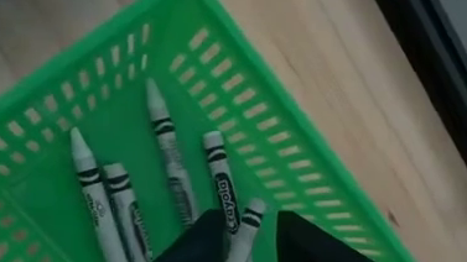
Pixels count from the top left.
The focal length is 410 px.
[INFO] the white crayon at (89,176) left or right of hand: Left
[INFO] the white crayon at (89,176) ahead of fingertips along the gripper's axis: 2.3 in
